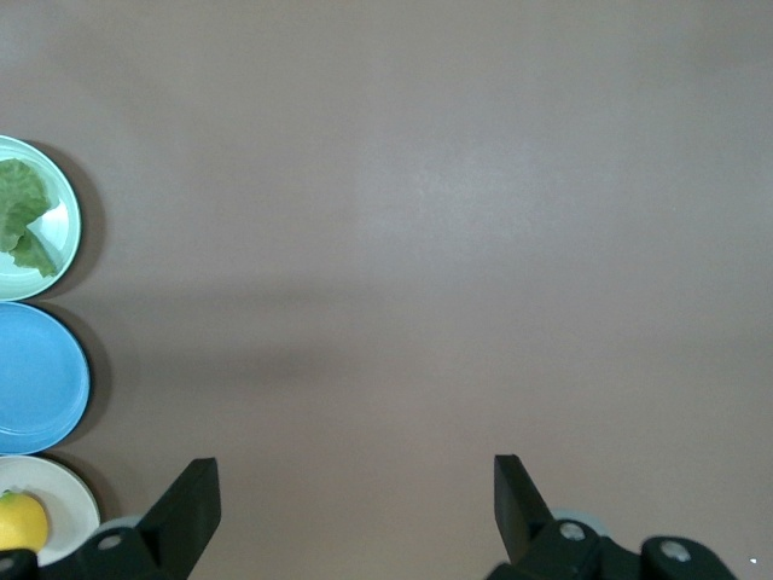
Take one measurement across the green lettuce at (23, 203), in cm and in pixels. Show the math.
Physical size ≈ 12.7 cm
Edge pixels: (20, 161), (28, 267)
Apparent size = √((28 − 20)² + (267 − 161)²) = 106 px
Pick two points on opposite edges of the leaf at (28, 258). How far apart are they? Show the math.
Physical size ≈ 3.6 cm
Edge pixels: (17, 265), (44, 249)
Apparent size = √((44 − 17)² + (265 − 249)²) = 31 px
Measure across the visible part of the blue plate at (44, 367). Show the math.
Physical size ≈ 17.5 cm
Edge pixels: (44, 313), (44, 448)
Apparent size = 448 − 313 = 135 px
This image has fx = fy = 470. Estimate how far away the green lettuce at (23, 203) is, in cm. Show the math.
Distance from the camera = focal length × physical size / apparent size = 470 × 12.7 / 106 = 56.3 cm
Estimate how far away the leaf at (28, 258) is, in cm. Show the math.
Distance from the camera = focal length × physical size / apparent size = 470 × 3.6 / 31 = 54.6 cm
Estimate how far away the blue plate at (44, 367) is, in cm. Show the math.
Distance from the camera = focal length × physical size / apparent size = 470 × 17.5 / 135 = 60.9 cm
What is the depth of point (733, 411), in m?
0.640
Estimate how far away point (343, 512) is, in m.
0.641
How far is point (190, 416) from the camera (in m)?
0.619
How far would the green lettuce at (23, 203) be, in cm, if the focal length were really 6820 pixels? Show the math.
Distance from the camera = focal length × physical size / apparent size = 6820 × 12.7 / 106 = 817.1 cm
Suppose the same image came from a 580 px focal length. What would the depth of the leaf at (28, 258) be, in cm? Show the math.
Distance from the camera = focal length × physical size / apparent size = 580 × 3.6 / 31 = 67.4 cm
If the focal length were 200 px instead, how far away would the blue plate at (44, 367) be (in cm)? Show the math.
Distance from the camera = focal length × physical size / apparent size = 200 × 17.5 / 135 = 25.9 cm
